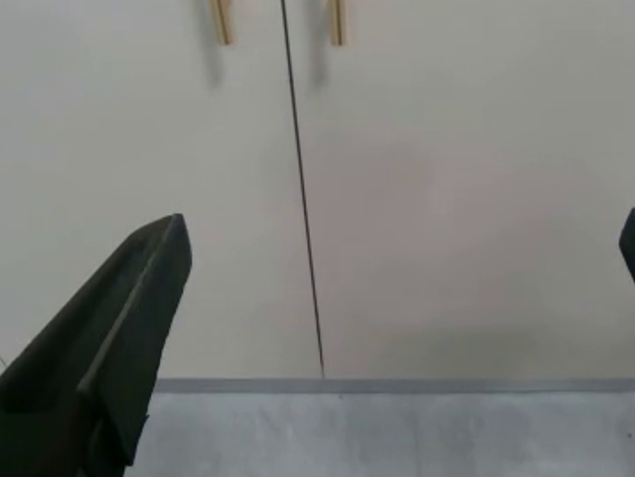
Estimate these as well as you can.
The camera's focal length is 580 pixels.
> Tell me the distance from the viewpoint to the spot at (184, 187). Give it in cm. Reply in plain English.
Maybe 52.0 centimeters.
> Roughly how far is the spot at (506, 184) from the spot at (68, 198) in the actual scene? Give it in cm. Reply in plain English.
My estimate is 38.7 centimeters.
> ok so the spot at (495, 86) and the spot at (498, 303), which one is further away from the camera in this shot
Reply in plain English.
The spot at (498, 303) is deeper.
